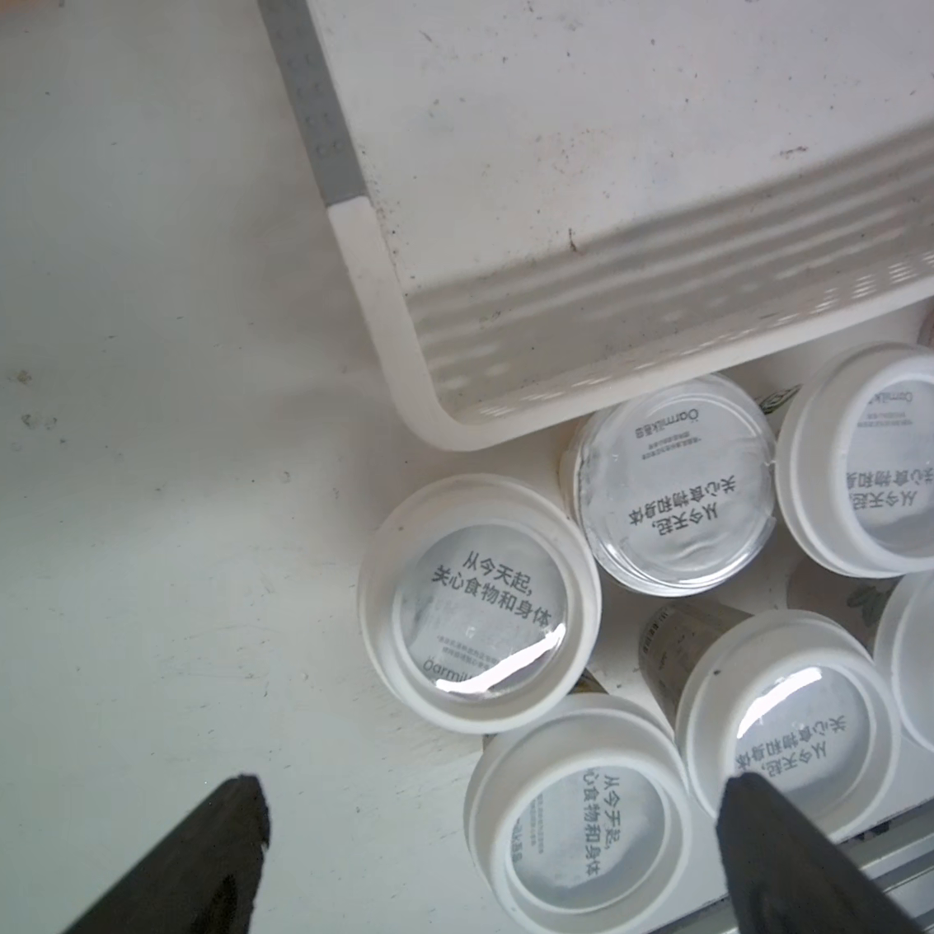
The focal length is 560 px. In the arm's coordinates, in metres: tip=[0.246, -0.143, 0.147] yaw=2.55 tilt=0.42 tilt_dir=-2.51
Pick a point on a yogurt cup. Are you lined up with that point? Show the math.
Yogurt cup: at (476, 574)
Where the gripper would land: (463, 653)
Gap right in the image ≈ 0.004 m
Gap up in the image ≈ 0.021 m
Image right, in the arm's axes = (cos(yaw), sin(yaw)) = (cos(2.55), sin(2.55)) = (-0.830, 0.558)
Image up, in the arm's axes = (-sin(yaw), cos(yaw)) = (-0.558, -0.830)
Move = gap right · image right + gap up · image up = 0.004 · (-0.830, 0.558) + 0.021 · (-0.558, -0.830) = (-0.015, -0.015) m
Target = tip + move = (0.246, -0.143) + (-0.015, -0.015) = (0.231, -0.158) m
Distance to move = √((-0.015)² + (-0.015)²) = 0.021 m
Lined up (within 0.02 m)? 0.021 ≥ 0.02, so no
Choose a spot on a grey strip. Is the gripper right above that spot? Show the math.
Grey strip: at (328, 159)
Where the gripper would land: (463, 653)
Gap right in the image ≈ -0.032 m
Gap up in the image ≈ 0.122 m
Image right, in the arm's axes = (cos(yaw), sin(yaw)) = (cos(2.55), sin(2.55)) = (-0.830, 0.558)
Image up, in the arm's axes = (-sin(yaw), cos(yaw)) = (-0.558, -0.830)
Move = gap right · image right + gap up · image up = -0.032 · (-0.830, 0.558) + 0.122 · (-0.558, -0.830) = (-0.042, -0.119) m
Target = tip + move = (0.246, -0.143) + (-0.042, -0.119) = (0.204, -0.262) m
Distance to move = √((-0.042)² + (-0.119)²) = 0.126 m
Lined up (within 0.02 m)? 0.126 ≥ 0.02, so no
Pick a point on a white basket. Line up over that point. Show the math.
White basket: at (635, 190)
Where the gripper would land: (463, 653)
Gap right in the image ≈ 0.078 m
Gap up in the image ≈ 0.153 m
Image right, in the arm's axes = (cos(yaw), sin(yaw)) = (cos(2.55), sin(2.55)) = (-0.830, 0.558)
Image up, in the arm's axes = (-sin(yaw), cos(yaw)) = (-0.558, -0.830)
Move = gap right · image right + gap up · image up = 0.078 · (-0.830, 0.558) + 0.153 · (-0.558, -0.830) = (-0.150, -0.083) m
Target = tip + move = (0.246, -0.143) + (-0.150, -0.083) = (0.096, -0.226) m
Distance to move = √((-0.150)² + (-0.083)²) = 0.171 m
Lined up to begin with (within 0.02 m)? 0.171 ≥ 0.02, so no
